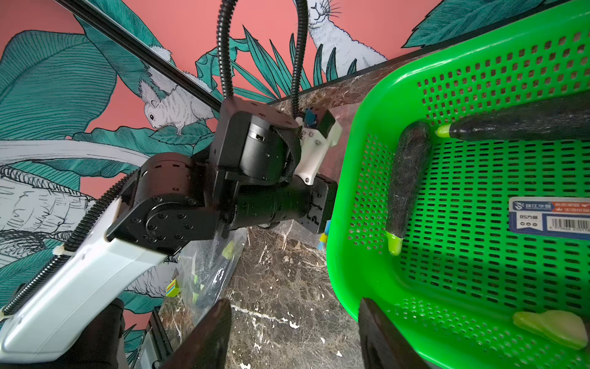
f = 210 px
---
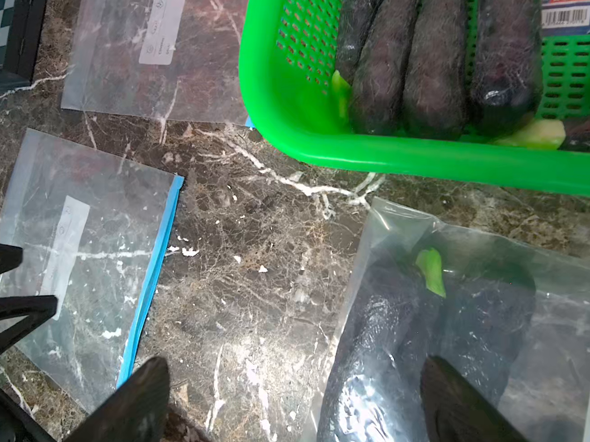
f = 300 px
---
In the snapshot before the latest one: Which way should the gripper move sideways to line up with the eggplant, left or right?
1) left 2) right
2)
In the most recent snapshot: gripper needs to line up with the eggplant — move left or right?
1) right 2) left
1)
